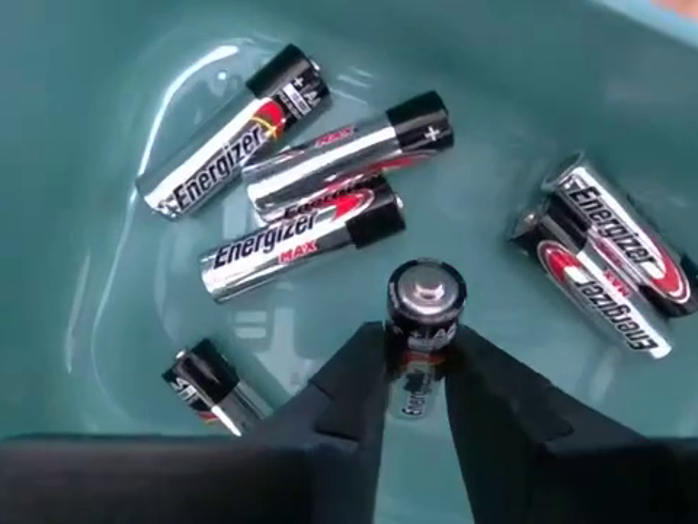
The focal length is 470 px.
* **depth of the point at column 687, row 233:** 4.9 in.
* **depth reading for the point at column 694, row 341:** 5.1 in.
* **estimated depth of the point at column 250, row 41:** 4.6 in.
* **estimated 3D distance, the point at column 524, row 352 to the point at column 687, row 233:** 2.2 in.
